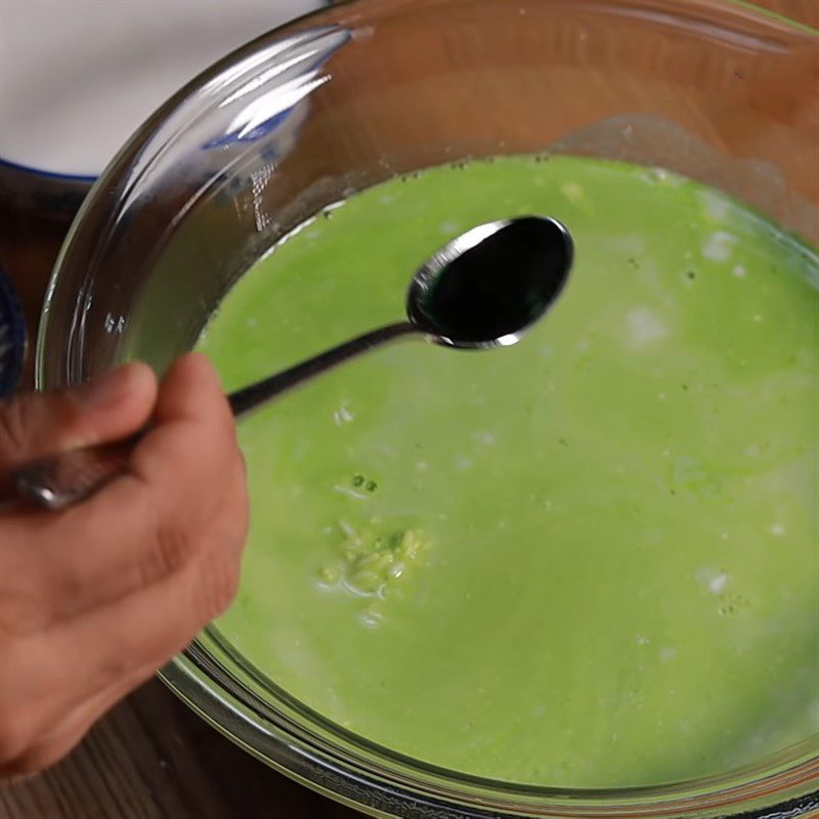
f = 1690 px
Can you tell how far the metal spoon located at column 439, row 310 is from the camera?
about 39 cm
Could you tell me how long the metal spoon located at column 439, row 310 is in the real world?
about 14 cm
